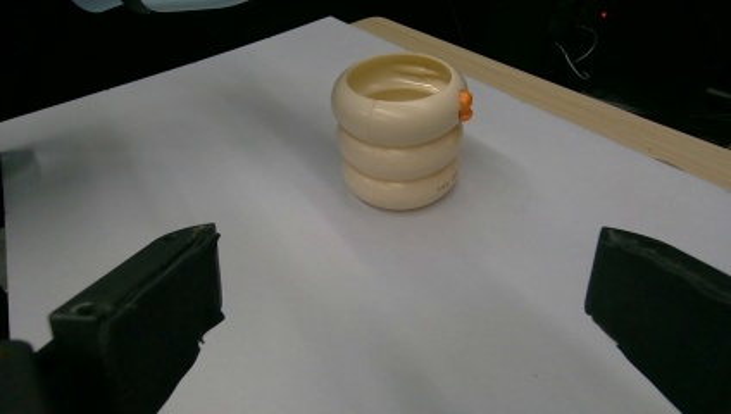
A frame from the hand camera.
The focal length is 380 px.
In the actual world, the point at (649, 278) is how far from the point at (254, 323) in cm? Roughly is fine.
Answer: 23
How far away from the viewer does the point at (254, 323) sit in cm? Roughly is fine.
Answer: 25
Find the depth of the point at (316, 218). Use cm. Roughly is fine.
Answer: 32
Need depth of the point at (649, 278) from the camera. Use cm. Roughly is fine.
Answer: 7
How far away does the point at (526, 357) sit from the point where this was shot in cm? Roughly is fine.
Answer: 22
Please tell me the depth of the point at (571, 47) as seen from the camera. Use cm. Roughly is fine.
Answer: 146
